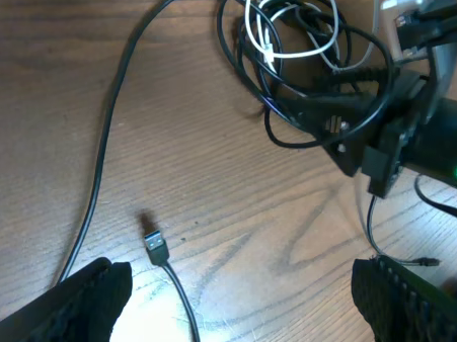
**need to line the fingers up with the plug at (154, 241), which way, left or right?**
Left

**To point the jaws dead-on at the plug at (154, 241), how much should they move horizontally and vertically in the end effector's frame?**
7.0 cm to the left, then 9.8 cm down

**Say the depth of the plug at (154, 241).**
25.8 cm

